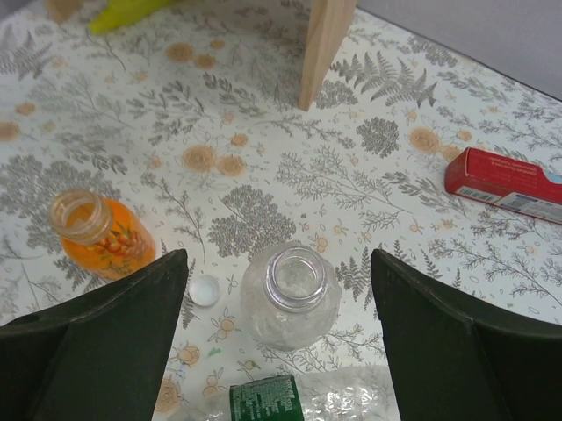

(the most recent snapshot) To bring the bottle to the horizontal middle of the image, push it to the right.
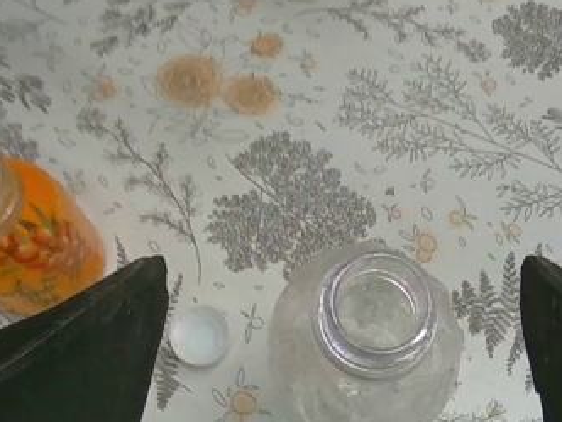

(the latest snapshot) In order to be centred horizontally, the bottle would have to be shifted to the right.
